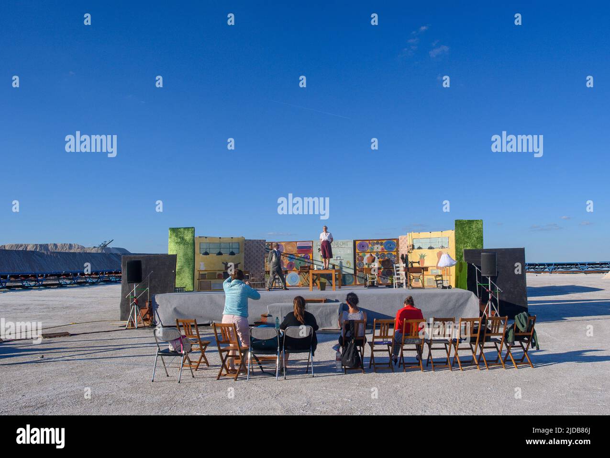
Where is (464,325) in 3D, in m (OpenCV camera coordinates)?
(2.53, 1.52, 6.72)

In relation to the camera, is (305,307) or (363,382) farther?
(305,307)

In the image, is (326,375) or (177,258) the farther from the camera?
(177,258)

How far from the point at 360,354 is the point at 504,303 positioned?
6951 millimetres

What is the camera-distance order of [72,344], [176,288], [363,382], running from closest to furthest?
[363,382] → [72,344] → [176,288]

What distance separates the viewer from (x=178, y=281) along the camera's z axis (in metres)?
13.9

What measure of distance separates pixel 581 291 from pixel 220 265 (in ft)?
54.9

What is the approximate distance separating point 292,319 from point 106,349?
14.3 feet

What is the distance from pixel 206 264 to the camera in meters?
14.8

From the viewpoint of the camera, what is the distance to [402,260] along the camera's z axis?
12902 millimetres

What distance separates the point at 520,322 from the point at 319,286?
6.46 metres

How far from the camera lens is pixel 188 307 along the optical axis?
10699 mm

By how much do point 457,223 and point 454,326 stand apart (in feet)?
27.5

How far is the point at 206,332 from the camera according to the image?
983 centimetres

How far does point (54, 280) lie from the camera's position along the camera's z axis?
108ft

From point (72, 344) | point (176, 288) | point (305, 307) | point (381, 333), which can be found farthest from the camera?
point (176, 288)

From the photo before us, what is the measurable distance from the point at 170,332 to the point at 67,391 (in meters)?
1.32

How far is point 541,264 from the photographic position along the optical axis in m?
41.7

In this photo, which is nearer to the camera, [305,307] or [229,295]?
[229,295]

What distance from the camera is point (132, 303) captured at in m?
11.7

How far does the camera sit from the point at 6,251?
219 ft

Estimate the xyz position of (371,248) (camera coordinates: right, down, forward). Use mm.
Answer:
(2549, 771, 16354)
